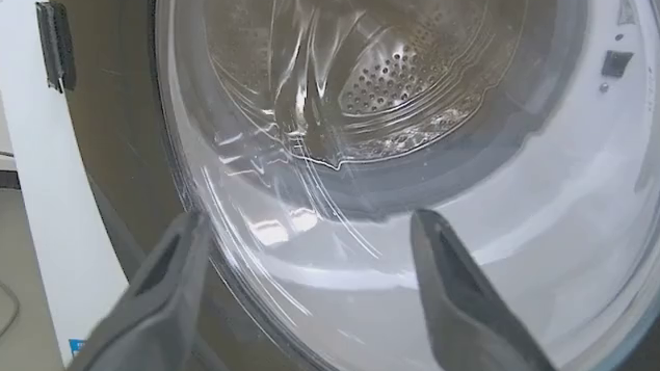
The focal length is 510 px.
> the spot at (64, 140) further than 200 millimetres from cam
True or false?
True.
> Which one is deeper in the image, the spot at (12, 254) or the spot at (66, 134)?
The spot at (12, 254) is the farther one.
> the spot at (57, 302) further than 300 millimetres from cam
True or false?
True.
> Distance from camera: which is greater, the spot at (42, 166) or the spot at (31, 31)?
The more distant is the spot at (42, 166).
> I need the actual distance from the spot at (66, 134) to the spot at (12, 254), not the on-screen one.
Just about 583 millimetres.
> Let me check the distance from the spot at (31, 31) to the spot at (57, 302).
My estimate is 283 millimetres.
> What's the length of the vector from the spot at (72, 171) to the spot at (64, 140)?
I'd say 31 millimetres.
